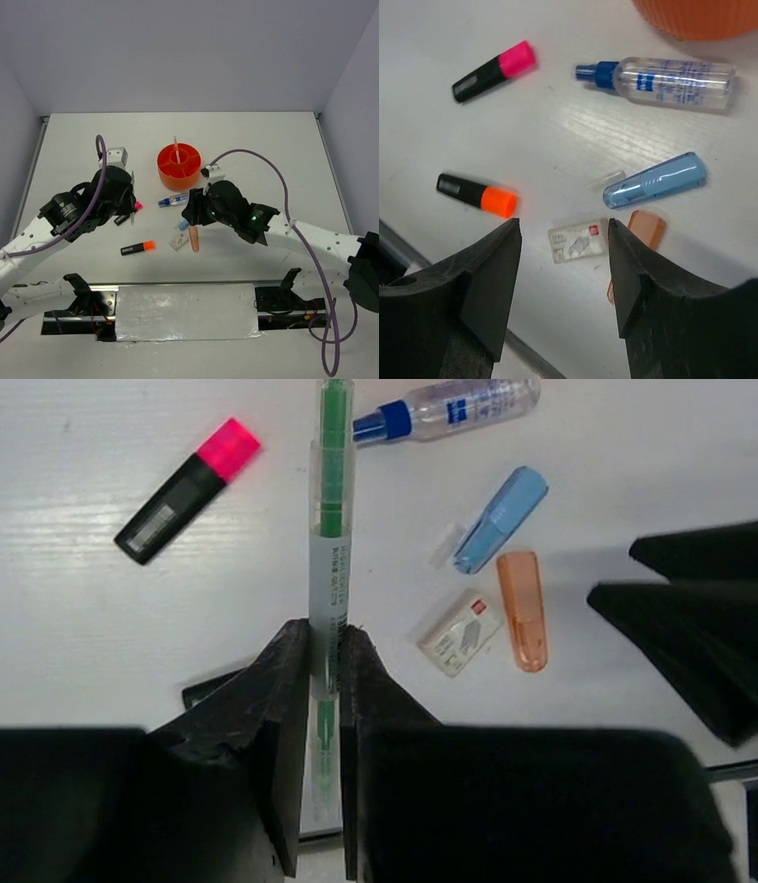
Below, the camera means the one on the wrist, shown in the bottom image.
[request] For my lab report, what is the width of the pink highlighter at (188, 491) in metres? Leave out the unit.
[reply] 0.027
[request] Find which of the pink highlighter at (188, 491) and the green pen at (333, 469) lies farther from the camera.
[reply] pink highlighter
[request] Give me a length estimate for the pink highlighter at (188, 491). Give it in metres. Leave out the unit.
[reply] 0.104
